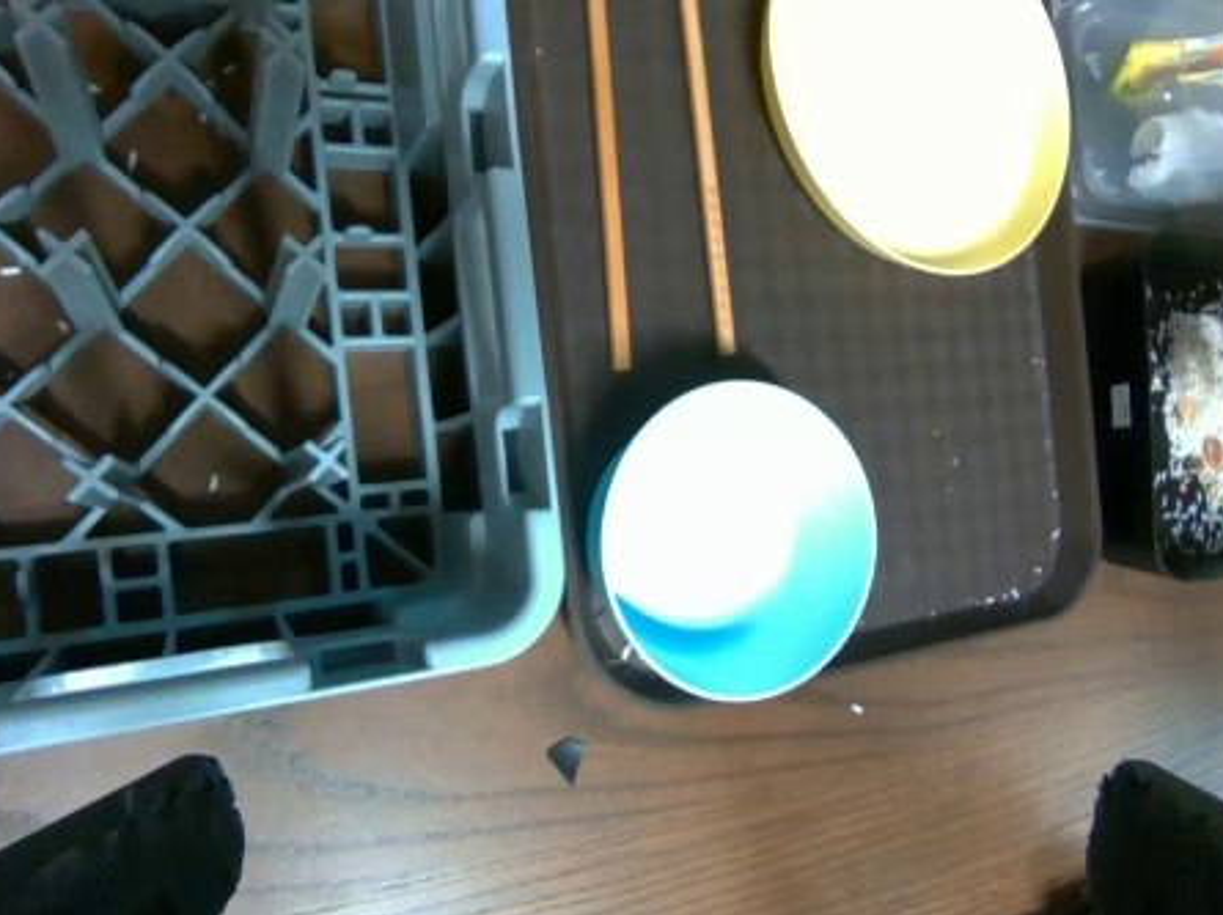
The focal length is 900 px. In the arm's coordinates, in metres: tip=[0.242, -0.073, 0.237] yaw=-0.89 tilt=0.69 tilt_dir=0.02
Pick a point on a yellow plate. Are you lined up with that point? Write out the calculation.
Yellow plate: pixel (916, 83)
Where the gripper would land if it went straight down: (376, 654)
Error right in the picture ≈ 0.260 m
Error up in the picture ≈ 0.259 m
Picture right, in the arm's axes = (cos(yaw), sin(yaw)) = (cos(-0.89), sin(-0.89)) = (0.629, -0.777)
Picture up, in the arm's axes = (-sin(yaw), cos(yaw)) = (0.777, 0.629)
Move = error right × picture right + error up × picture up = 0.260 × (0.629, -0.777) + 0.259 × (0.777, 0.629) = (0.365, -0.039) m
New position = tip + move = (0.242, -0.073) + (0.365, -0.039) = (0.607, -0.112) m
Distance to move = √(0.365² + (-0.039)²) = 0.367 m
Lined up (within 0.02 m)? 0.367 ≥ 0.02, so no
